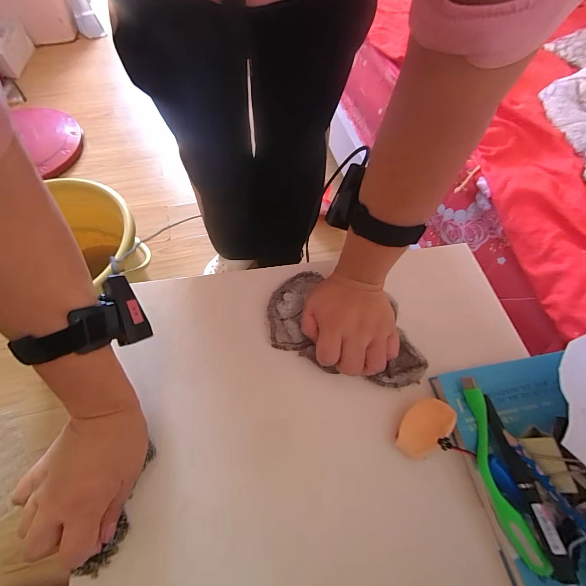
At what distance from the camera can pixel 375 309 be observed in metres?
0.322

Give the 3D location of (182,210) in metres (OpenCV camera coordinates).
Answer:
(-0.377, -0.280, 0.972)

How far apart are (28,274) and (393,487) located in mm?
420

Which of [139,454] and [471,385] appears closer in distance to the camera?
[139,454]

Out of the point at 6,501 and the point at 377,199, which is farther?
the point at 6,501

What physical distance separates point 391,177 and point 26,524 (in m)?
0.395

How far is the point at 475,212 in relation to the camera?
0.552 meters

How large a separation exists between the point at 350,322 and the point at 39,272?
10.41 inches

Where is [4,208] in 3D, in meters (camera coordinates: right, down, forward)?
(-0.189, -0.055, 0.181)

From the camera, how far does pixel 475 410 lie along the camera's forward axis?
31.5 cm

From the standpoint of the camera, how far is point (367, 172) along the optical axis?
27.5 centimetres

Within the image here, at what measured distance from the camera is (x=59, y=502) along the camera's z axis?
22.7 centimetres

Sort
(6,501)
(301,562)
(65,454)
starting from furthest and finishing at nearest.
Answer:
(6,501), (301,562), (65,454)

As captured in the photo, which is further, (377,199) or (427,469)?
(427,469)

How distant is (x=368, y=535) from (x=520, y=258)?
43.4cm

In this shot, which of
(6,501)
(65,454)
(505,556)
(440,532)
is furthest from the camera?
(6,501)

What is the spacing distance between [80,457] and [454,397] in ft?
1.148

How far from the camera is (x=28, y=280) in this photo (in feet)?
0.644

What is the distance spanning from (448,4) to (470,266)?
332 millimetres

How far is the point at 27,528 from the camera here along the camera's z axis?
226 mm

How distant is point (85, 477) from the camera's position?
0.235 meters

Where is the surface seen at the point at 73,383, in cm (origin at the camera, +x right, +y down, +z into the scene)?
(-18.9, 7.6, 24.8)

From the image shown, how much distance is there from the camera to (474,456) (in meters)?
0.294
